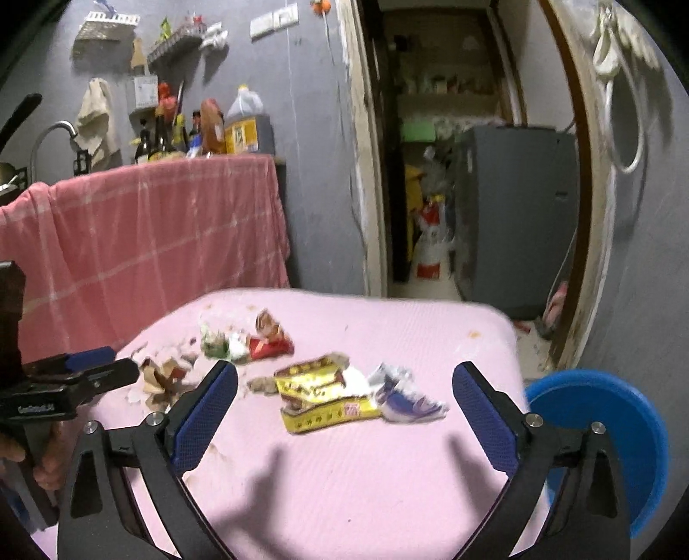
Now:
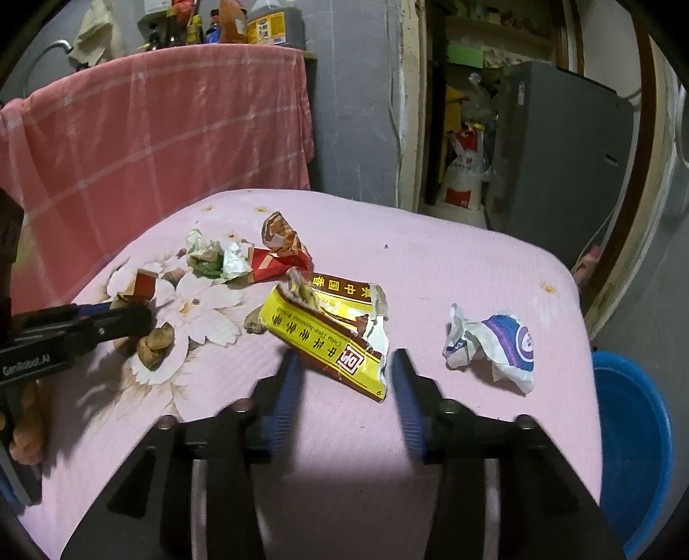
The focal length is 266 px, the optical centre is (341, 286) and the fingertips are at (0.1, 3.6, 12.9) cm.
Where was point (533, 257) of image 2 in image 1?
[463, 314]
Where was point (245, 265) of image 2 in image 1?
[245, 349]
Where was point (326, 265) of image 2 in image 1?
[304, 346]
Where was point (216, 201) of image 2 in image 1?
[214, 300]
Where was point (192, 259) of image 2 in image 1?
[205, 345]
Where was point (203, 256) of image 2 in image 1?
[213, 343]
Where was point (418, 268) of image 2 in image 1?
[372, 341]
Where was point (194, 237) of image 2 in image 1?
[205, 329]
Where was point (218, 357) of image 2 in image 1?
[236, 417]
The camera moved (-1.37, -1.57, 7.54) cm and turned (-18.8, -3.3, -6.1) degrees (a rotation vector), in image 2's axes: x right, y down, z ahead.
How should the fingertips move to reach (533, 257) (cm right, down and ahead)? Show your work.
In image 1: (463, 314)
Lens distortion: too large to triangulate
Estimated depth: about 19.0 cm
Right of the camera: about 17.1 cm
Down from the camera: about -2.6 cm
Offset = (right, down, depth) - fingertips = (17.1, -2.6, 19.0) - (0.1, 3.6, 12.9) = (17.0, -6.2, 6.1) cm
Between the fingers? no
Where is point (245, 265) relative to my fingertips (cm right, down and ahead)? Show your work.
In image 1: (245, 349)
Lens distortion: too large to triangulate
Estimated depth: about 17.8 cm
Right of the camera: about -6.8 cm
Down from the camera: about -1.5 cm
Offset = (right, down, depth) - fingertips = (-6.8, -1.5, 17.8) - (0.1, 3.6, 12.9) = (-6.9, -5.1, 4.9) cm
Between the fingers? no
